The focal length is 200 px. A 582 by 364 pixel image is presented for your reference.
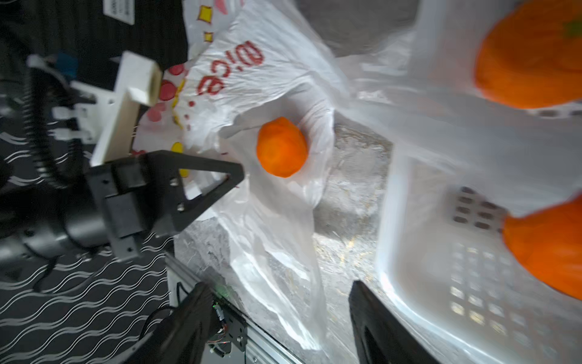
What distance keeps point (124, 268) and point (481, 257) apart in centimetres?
79.2

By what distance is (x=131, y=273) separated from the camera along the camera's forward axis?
0.617 meters

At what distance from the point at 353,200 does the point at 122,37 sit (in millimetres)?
450

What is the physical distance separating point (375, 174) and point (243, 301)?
383mm

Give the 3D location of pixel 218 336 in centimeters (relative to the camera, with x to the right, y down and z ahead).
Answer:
(-14.8, 34.4, 47.5)

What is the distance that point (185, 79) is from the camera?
0.181m

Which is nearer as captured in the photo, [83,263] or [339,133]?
[339,133]

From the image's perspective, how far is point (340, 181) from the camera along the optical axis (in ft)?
0.904

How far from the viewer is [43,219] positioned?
0.502 ft

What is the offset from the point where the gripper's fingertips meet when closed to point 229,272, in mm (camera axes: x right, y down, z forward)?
(-124, 151, 375)

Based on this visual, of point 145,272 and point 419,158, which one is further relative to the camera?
point 145,272

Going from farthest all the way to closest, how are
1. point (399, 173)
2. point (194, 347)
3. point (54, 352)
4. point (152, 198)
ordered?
point (54, 352) > point (152, 198) > point (399, 173) > point (194, 347)

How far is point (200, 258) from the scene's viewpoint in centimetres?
54.6

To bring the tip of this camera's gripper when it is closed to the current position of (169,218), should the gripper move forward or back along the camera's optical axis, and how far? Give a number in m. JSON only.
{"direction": "forward", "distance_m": 0.073}

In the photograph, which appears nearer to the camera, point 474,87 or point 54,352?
point 474,87

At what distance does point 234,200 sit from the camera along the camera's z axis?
21.7 cm

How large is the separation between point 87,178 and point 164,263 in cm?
67.0

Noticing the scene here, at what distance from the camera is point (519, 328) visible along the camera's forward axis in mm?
133

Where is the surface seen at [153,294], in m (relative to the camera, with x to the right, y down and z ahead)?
(-0.428, 0.362, 0.677)

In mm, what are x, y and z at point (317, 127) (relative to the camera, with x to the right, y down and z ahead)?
(49, -64, 278)

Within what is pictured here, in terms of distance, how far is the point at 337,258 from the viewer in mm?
292

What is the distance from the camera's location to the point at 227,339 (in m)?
0.476

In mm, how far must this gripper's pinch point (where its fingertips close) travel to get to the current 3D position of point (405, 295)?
110

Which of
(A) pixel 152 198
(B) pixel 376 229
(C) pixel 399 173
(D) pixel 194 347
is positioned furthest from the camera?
(B) pixel 376 229

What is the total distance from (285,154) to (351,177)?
0.090 m

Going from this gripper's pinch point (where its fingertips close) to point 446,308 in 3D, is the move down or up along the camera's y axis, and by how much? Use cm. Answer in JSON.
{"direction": "down", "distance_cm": 3.7}

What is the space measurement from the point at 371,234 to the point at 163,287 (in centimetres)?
74.1
